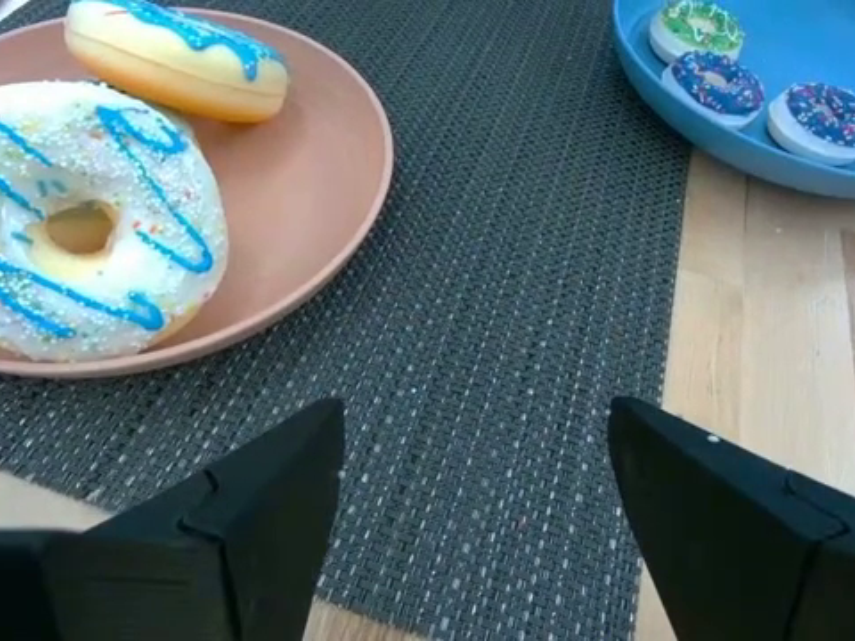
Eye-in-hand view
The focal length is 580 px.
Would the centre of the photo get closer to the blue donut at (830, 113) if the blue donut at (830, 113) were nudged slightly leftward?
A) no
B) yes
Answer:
B
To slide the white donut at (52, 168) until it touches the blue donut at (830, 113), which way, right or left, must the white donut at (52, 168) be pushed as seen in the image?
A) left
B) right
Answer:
B
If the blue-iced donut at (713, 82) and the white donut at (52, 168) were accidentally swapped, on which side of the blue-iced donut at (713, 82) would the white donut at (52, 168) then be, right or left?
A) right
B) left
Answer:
A
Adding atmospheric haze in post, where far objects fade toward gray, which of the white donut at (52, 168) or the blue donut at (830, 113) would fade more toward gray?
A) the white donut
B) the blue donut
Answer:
B
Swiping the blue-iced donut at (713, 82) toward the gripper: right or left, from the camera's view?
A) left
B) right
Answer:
A
